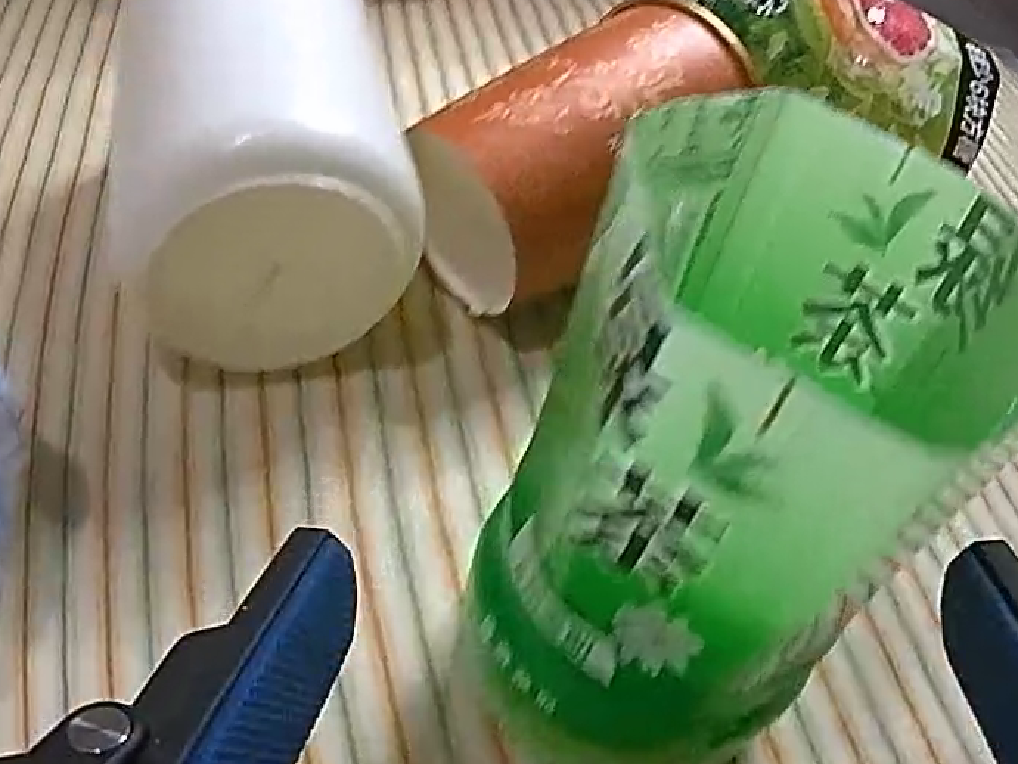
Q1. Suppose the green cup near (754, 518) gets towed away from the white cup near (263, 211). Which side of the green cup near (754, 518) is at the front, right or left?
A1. right

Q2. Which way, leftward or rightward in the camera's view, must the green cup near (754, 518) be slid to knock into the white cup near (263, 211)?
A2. leftward

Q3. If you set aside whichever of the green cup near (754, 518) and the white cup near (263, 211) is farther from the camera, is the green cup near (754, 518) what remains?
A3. yes

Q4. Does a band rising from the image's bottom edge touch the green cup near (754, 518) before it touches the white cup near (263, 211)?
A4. yes

